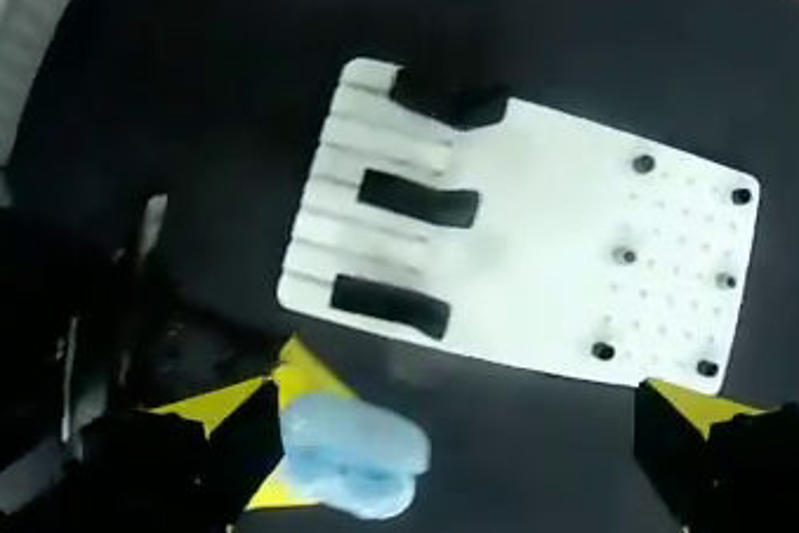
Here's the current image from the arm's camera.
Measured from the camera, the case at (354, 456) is 0.139 meters away.
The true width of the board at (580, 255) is 0.160 meters.
